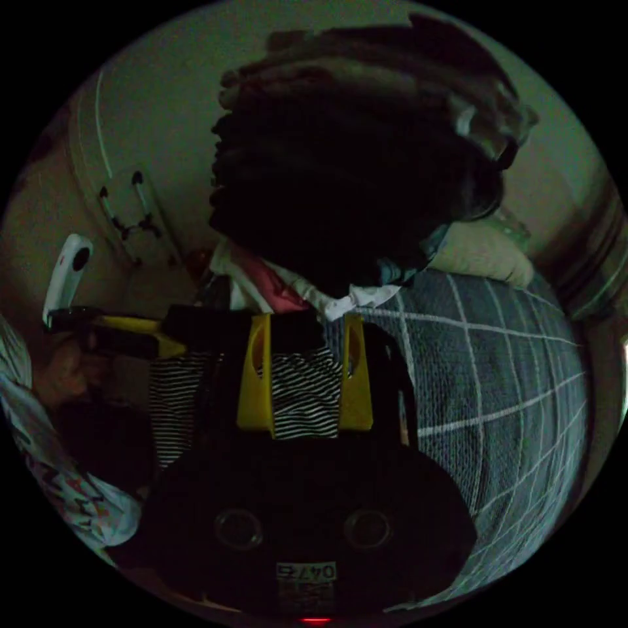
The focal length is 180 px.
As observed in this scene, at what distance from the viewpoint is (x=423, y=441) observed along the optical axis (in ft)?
0.771

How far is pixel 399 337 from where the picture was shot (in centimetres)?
32.3
